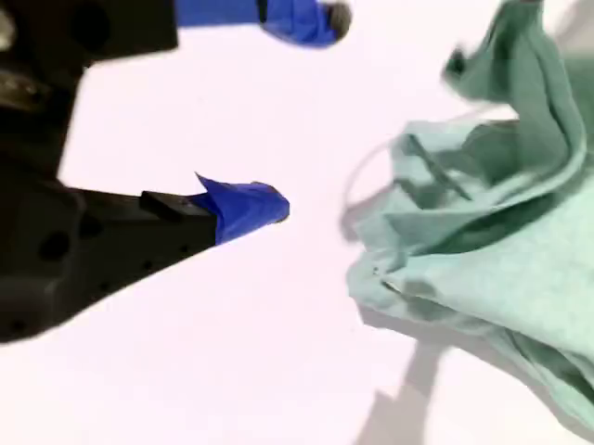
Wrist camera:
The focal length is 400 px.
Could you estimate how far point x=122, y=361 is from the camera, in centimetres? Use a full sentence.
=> The camera sees point x=122, y=361 at a depth of 28.6 centimetres.
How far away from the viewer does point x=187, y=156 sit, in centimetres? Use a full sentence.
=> Looking through the camera, point x=187, y=156 is about 33.0 centimetres away.
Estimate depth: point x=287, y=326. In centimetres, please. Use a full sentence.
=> Measured from the camera, point x=287, y=326 is 21.7 centimetres away.
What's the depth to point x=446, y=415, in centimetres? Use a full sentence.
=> Looking through the camera, point x=446, y=415 is about 15.8 centimetres away.
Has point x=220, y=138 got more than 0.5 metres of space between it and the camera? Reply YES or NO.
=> NO
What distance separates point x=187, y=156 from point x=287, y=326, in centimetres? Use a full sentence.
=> As the crow flies, point x=187, y=156 to point x=287, y=326 is 18.8 centimetres.
